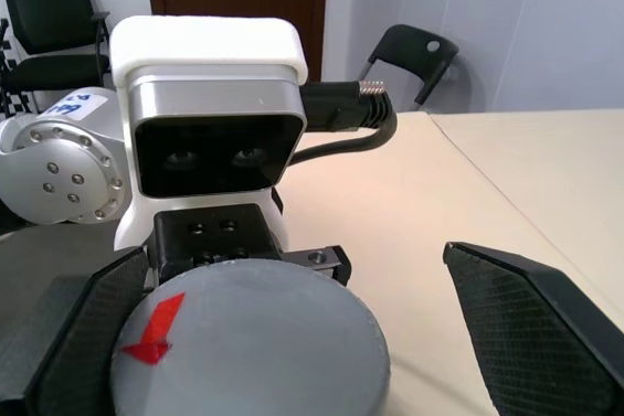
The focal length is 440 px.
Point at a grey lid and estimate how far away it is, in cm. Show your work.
Location: (251, 372)
Edge pixels: (112, 375), (389, 375)
Size in the image = 389 − 112 = 277 px
True size ≈ 4.6 cm
Depth = focal length × true size ÷ size in the image = 440 × 4.6 ÷ 277 = 7.3 cm
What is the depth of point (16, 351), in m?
0.059
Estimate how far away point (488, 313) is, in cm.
8.3
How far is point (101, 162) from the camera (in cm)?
20.1
